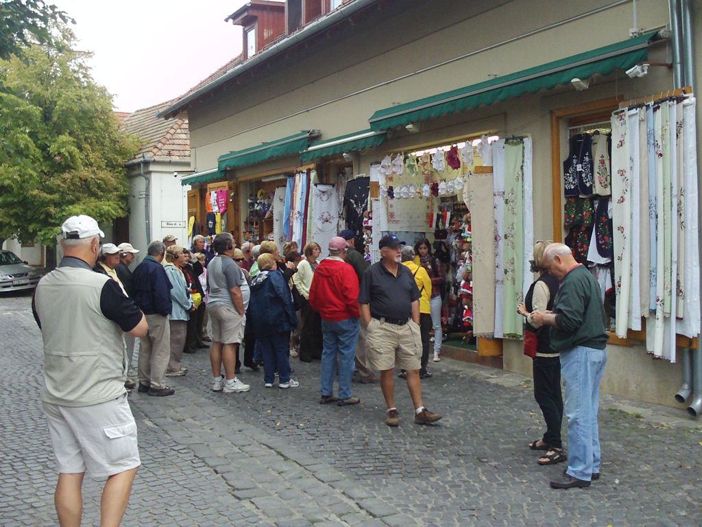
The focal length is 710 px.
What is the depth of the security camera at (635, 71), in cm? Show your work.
Edges: (625, 73), (648, 68)
Real size ≈ 24.4 cm
Size in the image = √((648 − 625)² + (73 − 68)²) = 24 px
Distance from the camera = focal length × real size / size in the image = 710 × 24.4 / 24 = 721.8 cm
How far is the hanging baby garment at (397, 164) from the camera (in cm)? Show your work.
Edges: (398, 154), (399, 175)
Real size ≈ 33.5 cm
Size in the image = √((399 − 398)² + (175 − 154)²) = 21 px
Distance from the camera = focal length × real size / size in the image = 710 × 33.5 / 21 = 1132.6 cm
